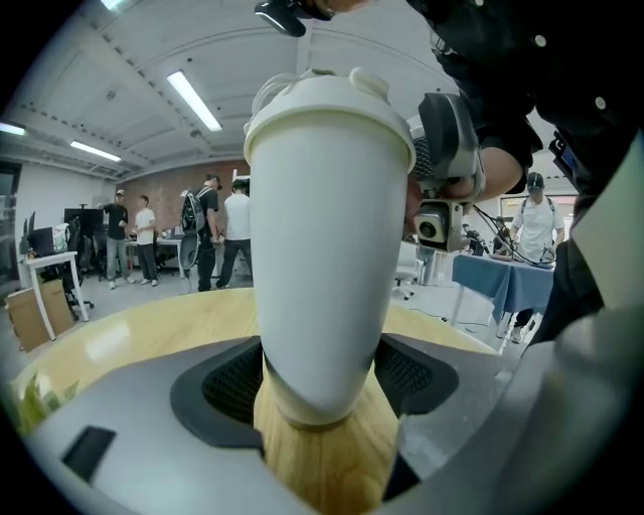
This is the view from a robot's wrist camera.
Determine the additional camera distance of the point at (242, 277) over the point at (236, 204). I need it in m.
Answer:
0.61m
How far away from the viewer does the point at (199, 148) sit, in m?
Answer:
2.24m
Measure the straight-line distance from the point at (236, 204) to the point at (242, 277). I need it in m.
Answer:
1.27m
